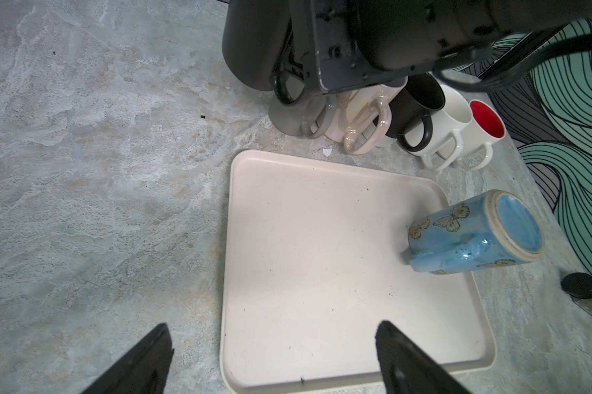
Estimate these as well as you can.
**Compared with the grey mug at (285, 117), which side edge of the frame is the blue butterfly mug at (469, 233) closer to, right or left?**
right

**If the photo were rotated a quarter turn counterclockwise, would the blue butterfly mug at (469, 233) end up nearer the bottom or top?**
top

**To drag a selection box from the center of the blue butterfly mug at (469, 233) to the center of the grey mug at (285, 117) in top-origin pixel coordinates, would the y displacement be positive or negative?**
negative

